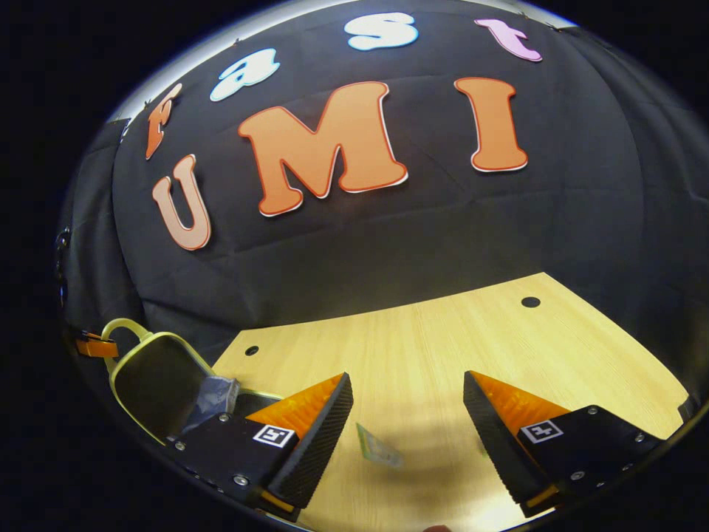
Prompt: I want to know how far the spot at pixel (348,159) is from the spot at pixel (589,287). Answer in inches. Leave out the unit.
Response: 36

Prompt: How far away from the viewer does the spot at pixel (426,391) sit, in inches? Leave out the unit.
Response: 15

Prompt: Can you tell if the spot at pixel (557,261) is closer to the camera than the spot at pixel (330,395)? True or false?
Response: False

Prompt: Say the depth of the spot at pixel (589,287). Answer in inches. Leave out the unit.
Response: 21

